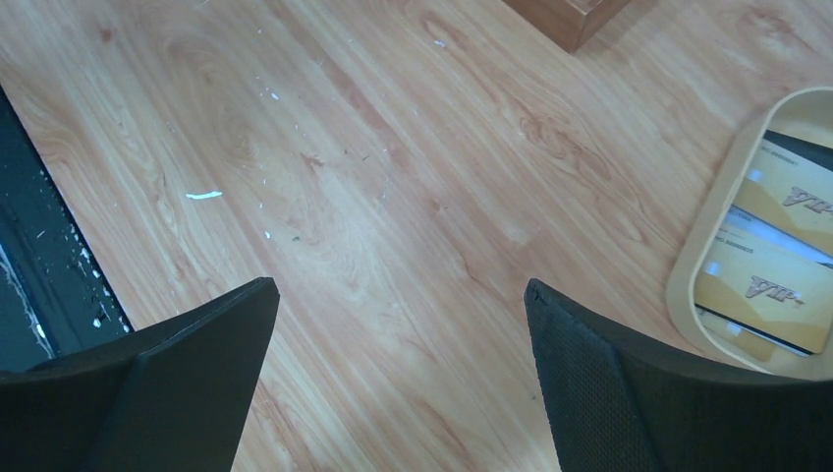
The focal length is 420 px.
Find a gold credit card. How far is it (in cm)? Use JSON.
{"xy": [761, 285], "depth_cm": 28.0}
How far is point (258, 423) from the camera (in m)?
0.32
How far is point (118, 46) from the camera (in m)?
0.41
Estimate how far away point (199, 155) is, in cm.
37.3
